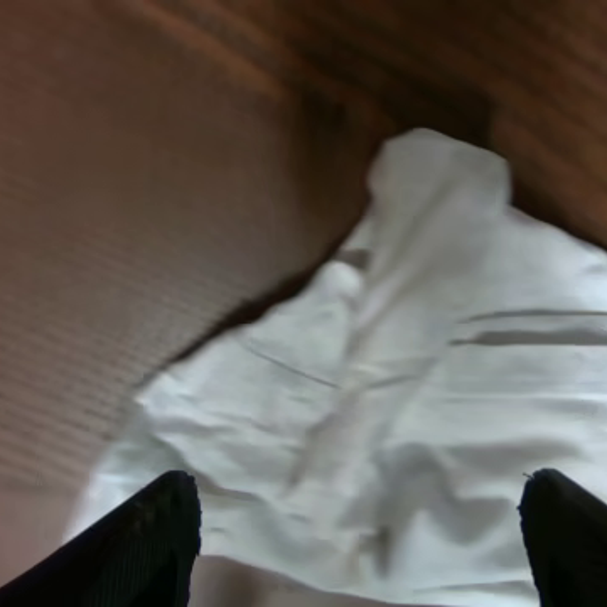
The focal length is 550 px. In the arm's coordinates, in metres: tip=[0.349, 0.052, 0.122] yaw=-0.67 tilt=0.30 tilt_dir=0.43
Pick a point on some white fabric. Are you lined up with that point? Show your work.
White fabric: pixel (481, 356)
Where the gripper would land: (317, 329)
Gap right in the picture ≈ 0.066 m
Gap up in the picture ≈ -0.013 m
Picture right, in the arm's axes = (cos(yaw), sin(yaw)) = (cos(-0.67), sin(-0.67)) = (0.784, -0.621)
Picture up, in the arm's axes = (-sin(yaw), cos(yaw)) = (0.621, 0.784)
Move = gap right × picture right + gap up × picture up = 0.066 × (0.784, -0.621) + (-0.013) × (0.621, 0.784) = (0.044, -0.051) m
New position = tip + move = (0.349, 0.052) + (0.044, -0.051) = (0.393, 0.001) m
Length of the move = √(0.044² + (-0.051)²) = 0.067 m
Lined up (within 0.02 m)? 0.067 ≥ 0.02, so no
